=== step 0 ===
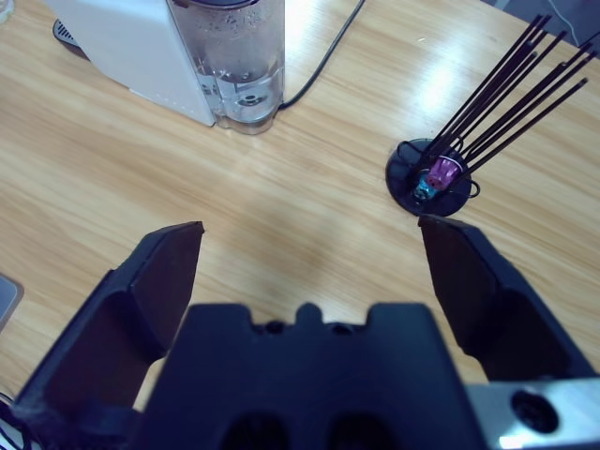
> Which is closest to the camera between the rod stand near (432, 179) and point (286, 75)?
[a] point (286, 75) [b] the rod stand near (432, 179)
b
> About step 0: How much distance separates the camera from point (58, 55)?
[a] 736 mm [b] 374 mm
b
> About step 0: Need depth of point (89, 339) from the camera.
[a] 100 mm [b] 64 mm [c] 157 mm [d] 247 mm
b
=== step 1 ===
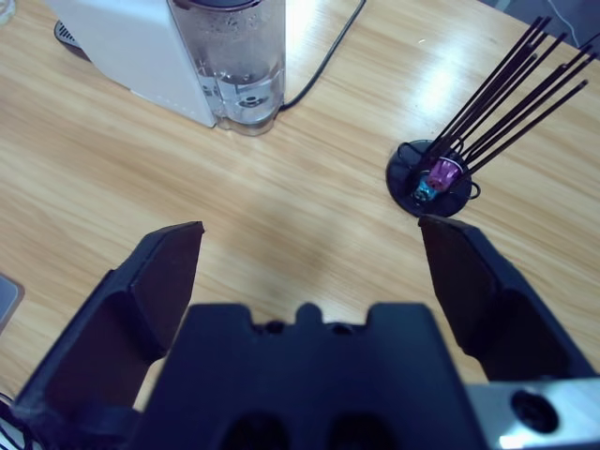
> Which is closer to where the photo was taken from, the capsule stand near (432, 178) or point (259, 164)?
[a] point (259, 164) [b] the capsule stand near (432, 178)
b
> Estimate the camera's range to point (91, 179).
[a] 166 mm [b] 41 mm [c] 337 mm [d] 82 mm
c
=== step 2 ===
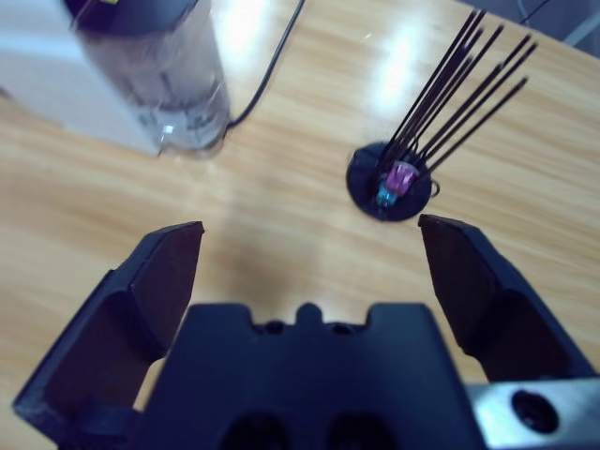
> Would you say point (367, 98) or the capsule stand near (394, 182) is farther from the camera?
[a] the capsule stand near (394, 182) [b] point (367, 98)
b
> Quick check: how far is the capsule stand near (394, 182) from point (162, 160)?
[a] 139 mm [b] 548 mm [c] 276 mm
c
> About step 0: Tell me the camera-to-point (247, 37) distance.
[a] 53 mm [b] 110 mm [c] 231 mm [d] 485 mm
c
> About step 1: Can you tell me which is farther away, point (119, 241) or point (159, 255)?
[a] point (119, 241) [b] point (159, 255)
a
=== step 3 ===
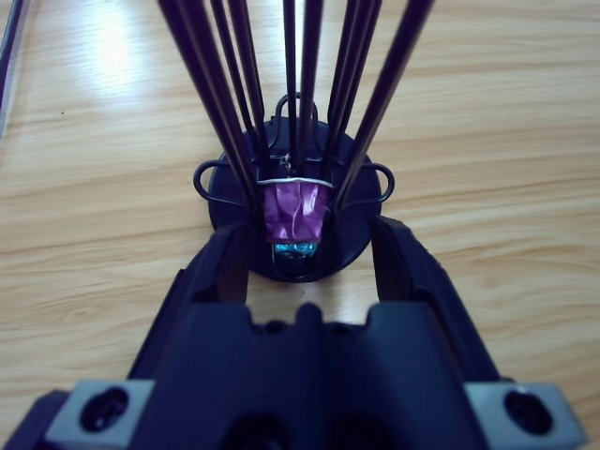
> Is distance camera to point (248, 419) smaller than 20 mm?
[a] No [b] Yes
a
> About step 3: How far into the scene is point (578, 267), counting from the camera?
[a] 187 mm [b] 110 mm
a
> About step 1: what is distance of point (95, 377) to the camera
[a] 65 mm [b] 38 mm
a
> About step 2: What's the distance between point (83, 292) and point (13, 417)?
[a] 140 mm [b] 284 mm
a
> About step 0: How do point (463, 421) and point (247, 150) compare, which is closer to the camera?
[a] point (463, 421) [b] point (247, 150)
a
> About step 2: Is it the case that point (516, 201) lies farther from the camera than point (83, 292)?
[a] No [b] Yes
b
